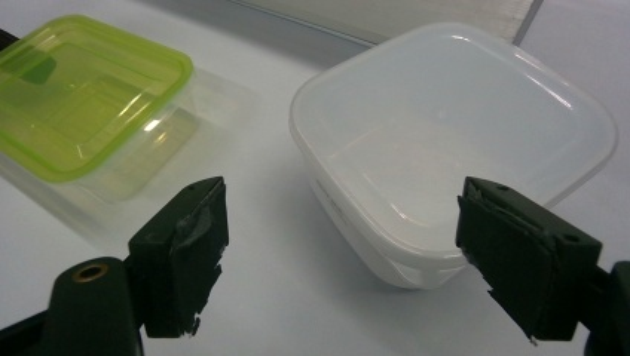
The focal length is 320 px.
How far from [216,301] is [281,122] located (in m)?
0.130

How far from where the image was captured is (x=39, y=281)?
0.192 meters

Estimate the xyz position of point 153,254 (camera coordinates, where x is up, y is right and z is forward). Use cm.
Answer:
(-1.5, -3.2, 6.4)

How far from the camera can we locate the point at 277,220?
201mm

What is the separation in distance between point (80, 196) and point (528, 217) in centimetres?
25.7

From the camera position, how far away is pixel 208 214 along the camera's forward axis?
83 mm

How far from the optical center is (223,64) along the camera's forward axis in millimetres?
281

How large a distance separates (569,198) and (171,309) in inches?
8.78

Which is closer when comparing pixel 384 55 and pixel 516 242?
pixel 516 242

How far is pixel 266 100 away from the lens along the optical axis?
0.254 m

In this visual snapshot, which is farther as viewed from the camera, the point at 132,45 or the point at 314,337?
the point at 132,45

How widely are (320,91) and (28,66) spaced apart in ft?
0.709

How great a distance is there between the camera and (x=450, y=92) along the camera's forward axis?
174mm

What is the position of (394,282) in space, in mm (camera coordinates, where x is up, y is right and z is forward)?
(-55, 42, 170)

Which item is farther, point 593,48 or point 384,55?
point 593,48

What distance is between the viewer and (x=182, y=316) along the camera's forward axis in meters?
0.068

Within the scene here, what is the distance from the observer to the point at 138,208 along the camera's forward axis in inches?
8.37
